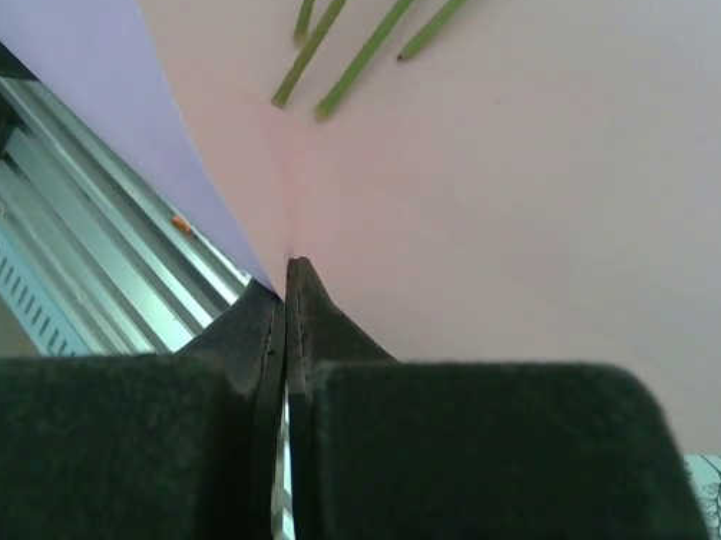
**Question:** Camera stays still; the paper seen at [528, 192] moves. Right or left to be horizontally centred?
**Answer:** left

**Question:** Left or right: which way does the green stalk seen at [327, 106] travel to reach the paper seen at [528, 192] in this shot?
**Answer:** right

**Question:** In the image, is the green stalk seen at [327, 106] down or up with respect to the paper seen at [528, 192]?
**Answer:** up

**Question:** Advancing 0.06 meters: do the gripper fingertips stop short of the paper seen at [528, 192]? True or false?
**Answer:** true

